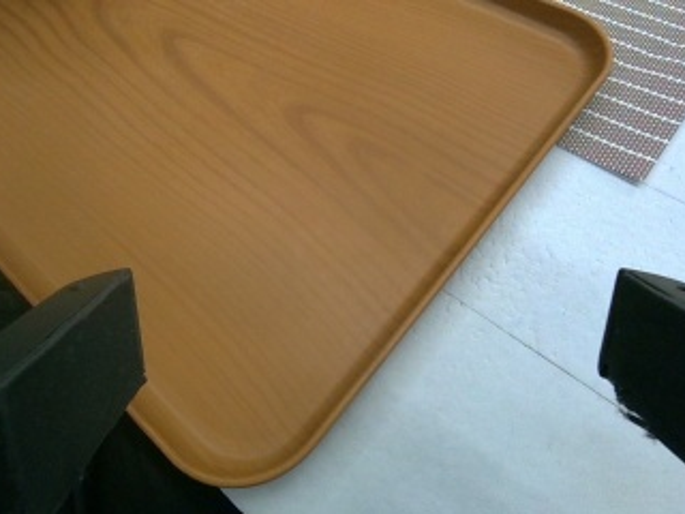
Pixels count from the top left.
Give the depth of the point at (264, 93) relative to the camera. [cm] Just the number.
23.5
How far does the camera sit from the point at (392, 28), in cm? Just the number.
24.7
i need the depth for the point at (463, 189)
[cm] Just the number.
20.2
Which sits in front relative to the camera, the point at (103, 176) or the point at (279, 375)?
point at (279, 375)
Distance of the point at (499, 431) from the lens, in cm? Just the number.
16.3
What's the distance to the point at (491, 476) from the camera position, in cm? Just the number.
15.7
